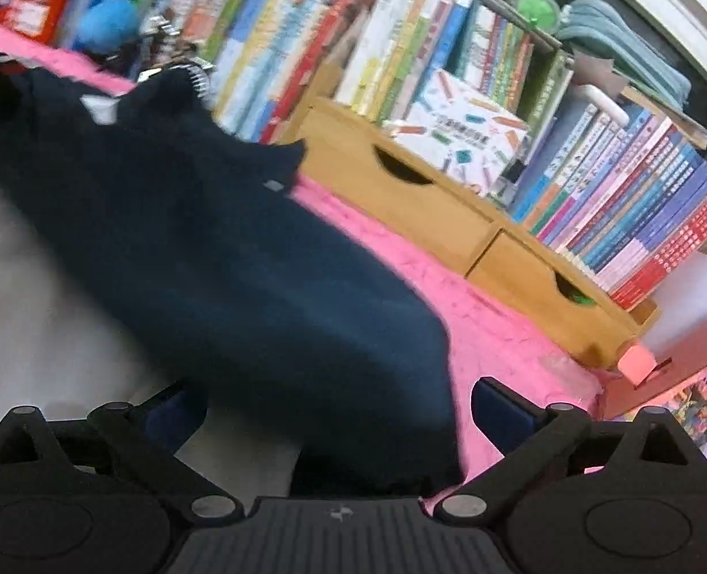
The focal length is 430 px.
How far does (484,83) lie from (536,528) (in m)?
0.493

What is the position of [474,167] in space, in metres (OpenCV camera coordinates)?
(0.126, -0.123, 0.423)

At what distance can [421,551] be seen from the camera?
48 mm

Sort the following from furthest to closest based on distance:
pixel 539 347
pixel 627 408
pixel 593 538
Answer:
pixel 539 347 > pixel 627 408 > pixel 593 538

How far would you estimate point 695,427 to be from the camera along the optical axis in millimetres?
297

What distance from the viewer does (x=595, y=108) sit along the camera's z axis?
1.277ft

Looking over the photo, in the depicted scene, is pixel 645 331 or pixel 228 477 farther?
pixel 645 331

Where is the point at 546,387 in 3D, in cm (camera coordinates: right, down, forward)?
(18.0, 9.3, 36.7)

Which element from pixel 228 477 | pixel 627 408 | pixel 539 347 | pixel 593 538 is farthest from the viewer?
pixel 539 347

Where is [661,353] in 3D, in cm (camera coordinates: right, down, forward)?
(33.9, 7.4, 38.2)

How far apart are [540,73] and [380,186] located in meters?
0.242

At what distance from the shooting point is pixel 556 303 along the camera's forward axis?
17.67 inches

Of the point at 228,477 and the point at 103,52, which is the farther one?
the point at 103,52

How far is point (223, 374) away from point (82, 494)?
0.080m

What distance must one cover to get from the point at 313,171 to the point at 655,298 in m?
0.446

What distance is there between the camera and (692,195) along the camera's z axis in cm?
40.8

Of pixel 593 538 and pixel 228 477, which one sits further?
pixel 228 477

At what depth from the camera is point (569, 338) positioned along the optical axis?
46.0cm

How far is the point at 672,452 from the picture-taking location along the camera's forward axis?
68 mm

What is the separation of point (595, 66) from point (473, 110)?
0.582 ft

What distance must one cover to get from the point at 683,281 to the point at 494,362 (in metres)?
0.304

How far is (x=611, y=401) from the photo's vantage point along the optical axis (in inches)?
14.48

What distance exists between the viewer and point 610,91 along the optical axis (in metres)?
0.399
